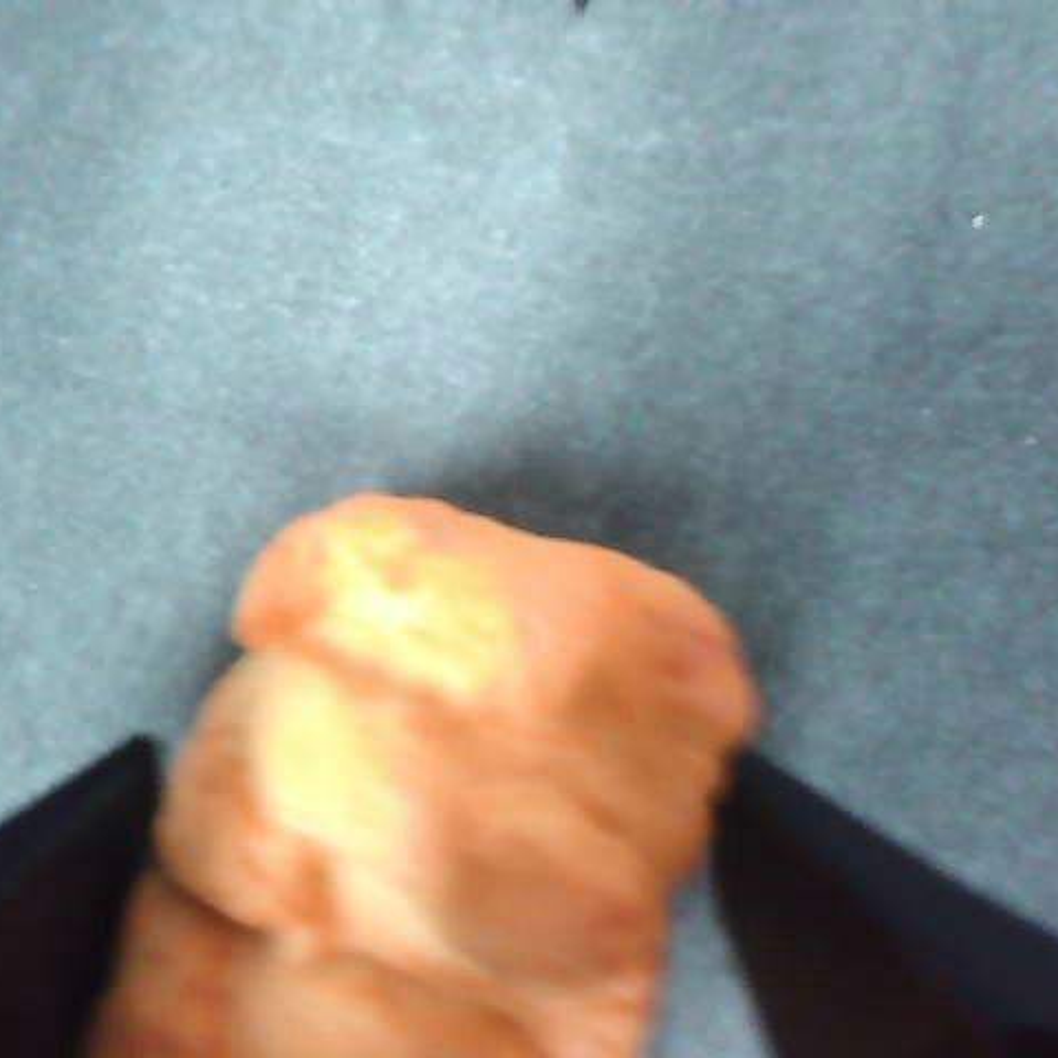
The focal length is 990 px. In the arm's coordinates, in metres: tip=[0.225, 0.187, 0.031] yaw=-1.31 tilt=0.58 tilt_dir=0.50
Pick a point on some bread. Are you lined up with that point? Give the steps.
Bread: pixel (452, 664)
Where the gripper would land: (433, 764)
Offset right in the image ≈ 0.006 m
Offset up in the image ≈ 0.011 m
Image right, in the arm's axes = (cos(yaw), sin(yaw)) = (cos(-1.31), sin(-1.31)) = (0.258, -0.966)
Image up, in the arm's axes = (-sin(yaw), cos(yaw)) = (0.966, 0.258)
Move = offset right · image right + offset up · image up = 0.006 · (0.258, -0.966) + 0.011 · (0.966, 0.258) = (0.012, -0.003) m
Target = tip + move = (0.225, 0.187) + (0.012, -0.003) = (0.237, 0.184) m
Length of the move = √(0.012² + (-0.003)²) = 0.012 m
Lined up (within 0.02 m)? 0.012 < 0.02, so yes
